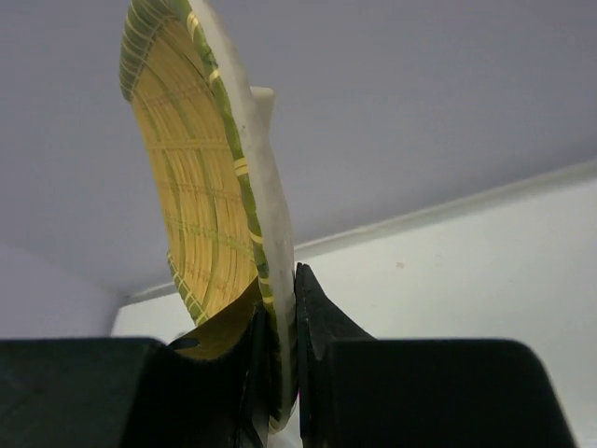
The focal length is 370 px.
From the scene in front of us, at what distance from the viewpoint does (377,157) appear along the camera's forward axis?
50.6 cm

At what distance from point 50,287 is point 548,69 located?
0.903 meters

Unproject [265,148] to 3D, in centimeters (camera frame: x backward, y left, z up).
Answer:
(-9.8, 0.9, 2.1)

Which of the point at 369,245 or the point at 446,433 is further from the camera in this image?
the point at 369,245

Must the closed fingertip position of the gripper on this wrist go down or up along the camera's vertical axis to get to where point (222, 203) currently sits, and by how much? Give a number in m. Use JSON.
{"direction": "up", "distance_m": 0.032}

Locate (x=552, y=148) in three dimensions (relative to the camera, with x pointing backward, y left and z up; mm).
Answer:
(-483, -334, 103)

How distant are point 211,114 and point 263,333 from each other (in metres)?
0.106

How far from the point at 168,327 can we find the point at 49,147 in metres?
0.413

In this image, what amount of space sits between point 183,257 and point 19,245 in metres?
0.648

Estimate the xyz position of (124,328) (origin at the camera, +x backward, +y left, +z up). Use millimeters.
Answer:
(-824, 396, -228)

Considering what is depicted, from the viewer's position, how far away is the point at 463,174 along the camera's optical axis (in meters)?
0.528

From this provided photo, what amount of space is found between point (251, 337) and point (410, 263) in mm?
527

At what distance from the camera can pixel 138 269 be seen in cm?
79.5

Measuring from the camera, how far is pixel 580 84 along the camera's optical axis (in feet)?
1.333

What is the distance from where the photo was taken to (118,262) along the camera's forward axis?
0.774m

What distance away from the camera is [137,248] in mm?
725

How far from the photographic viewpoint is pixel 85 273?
0.814 meters

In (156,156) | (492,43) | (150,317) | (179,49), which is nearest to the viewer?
(179,49)

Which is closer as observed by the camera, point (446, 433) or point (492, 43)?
point (446, 433)

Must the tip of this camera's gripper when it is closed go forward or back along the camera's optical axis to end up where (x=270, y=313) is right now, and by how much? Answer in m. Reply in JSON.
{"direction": "back", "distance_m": 0.049}

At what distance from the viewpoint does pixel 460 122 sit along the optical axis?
0.454 metres

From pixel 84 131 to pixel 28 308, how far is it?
17.03 inches

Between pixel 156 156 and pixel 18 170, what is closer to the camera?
pixel 156 156

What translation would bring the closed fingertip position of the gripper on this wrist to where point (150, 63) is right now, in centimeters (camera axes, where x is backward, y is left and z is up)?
(-2.2, 6.5, 9.5)

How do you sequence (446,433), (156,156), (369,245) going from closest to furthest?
(446,433), (156,156), (369,245)

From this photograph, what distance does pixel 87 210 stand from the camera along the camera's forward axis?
0.623m

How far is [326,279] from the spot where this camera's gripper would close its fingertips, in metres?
0.496
